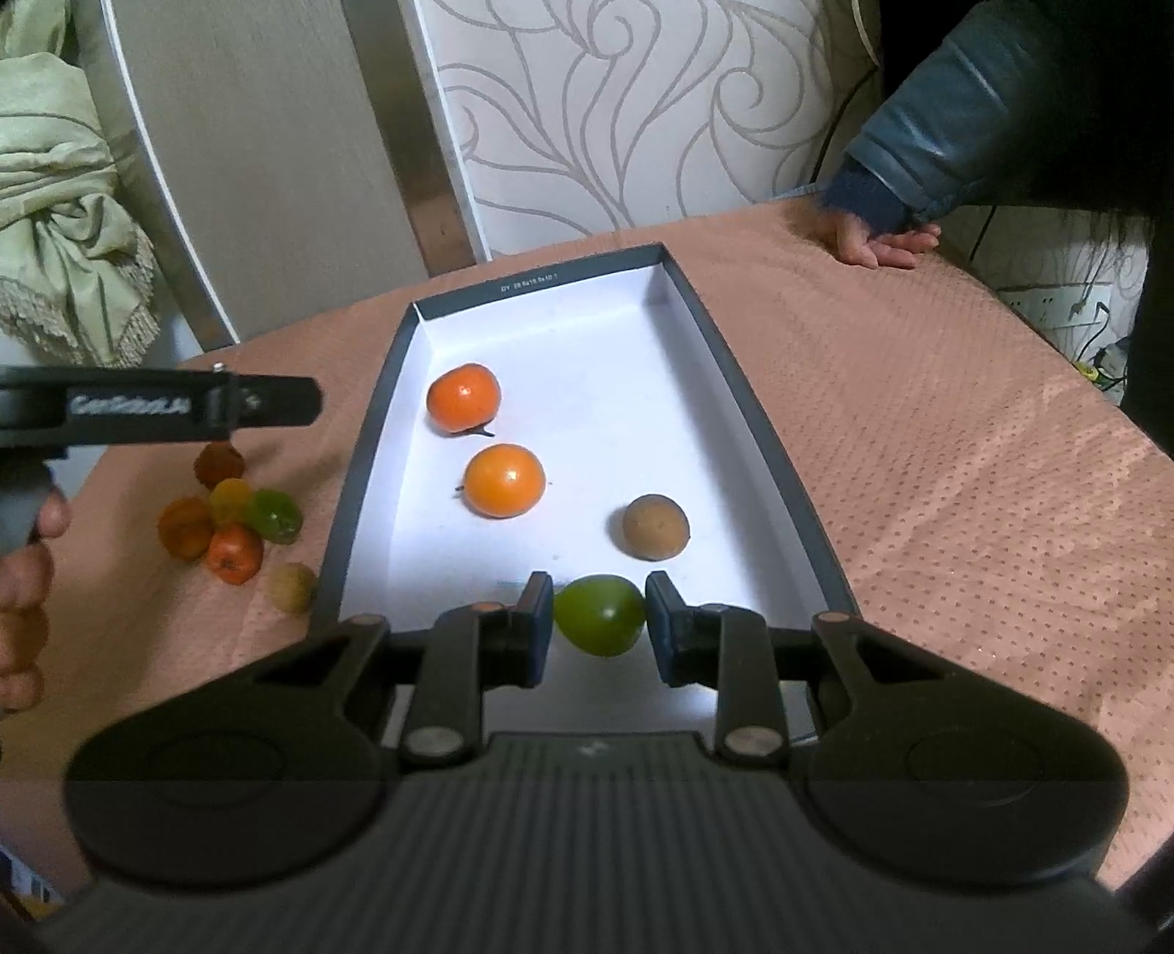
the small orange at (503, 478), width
35 millimetres
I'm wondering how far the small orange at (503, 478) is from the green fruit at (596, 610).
99 millimetres
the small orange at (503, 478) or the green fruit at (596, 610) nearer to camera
the green fruit
